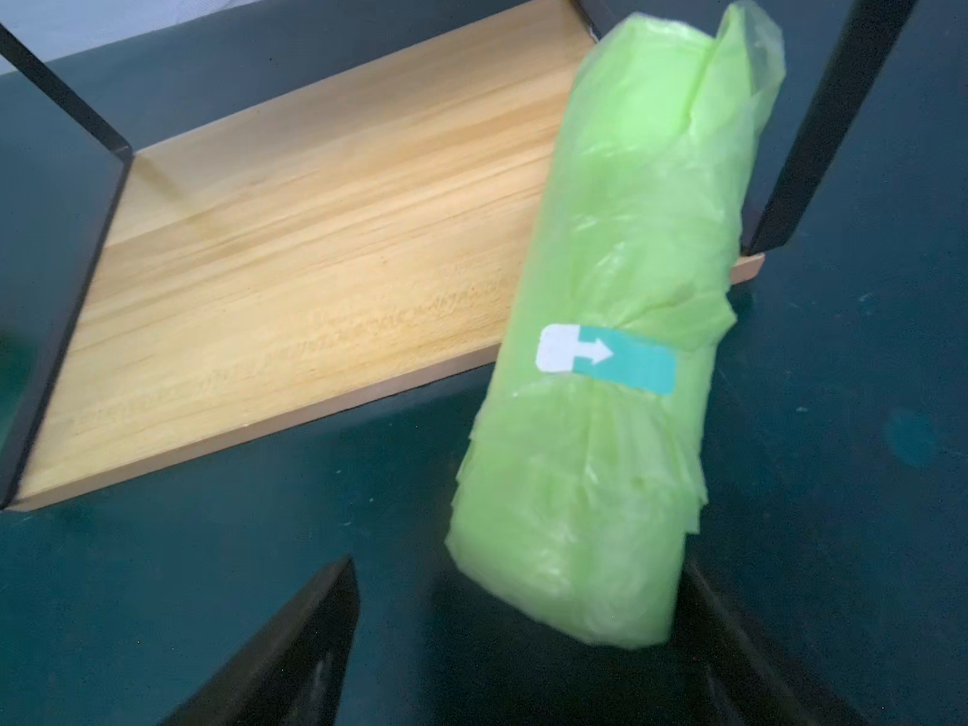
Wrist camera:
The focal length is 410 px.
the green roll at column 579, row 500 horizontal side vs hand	right
